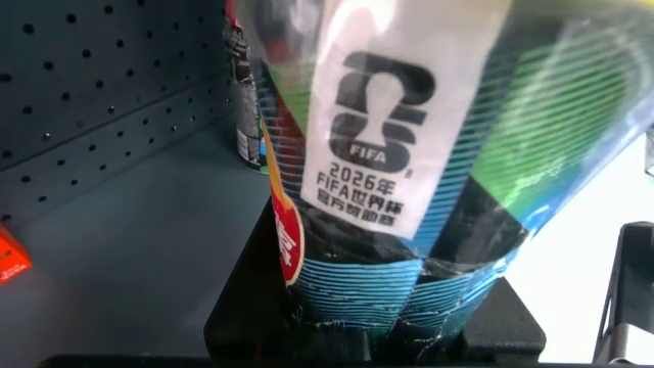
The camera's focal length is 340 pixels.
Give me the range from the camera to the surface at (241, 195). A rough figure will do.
32 cm or so.
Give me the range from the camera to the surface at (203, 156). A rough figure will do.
34 cm or so.
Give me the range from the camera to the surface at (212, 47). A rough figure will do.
32 cm or so.
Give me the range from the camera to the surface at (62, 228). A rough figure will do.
26 cm or so.
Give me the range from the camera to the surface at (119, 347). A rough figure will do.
22 cm or so.
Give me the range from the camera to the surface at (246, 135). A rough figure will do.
31 cm or so.
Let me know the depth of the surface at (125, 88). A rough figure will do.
Somewhere near 27 cm.
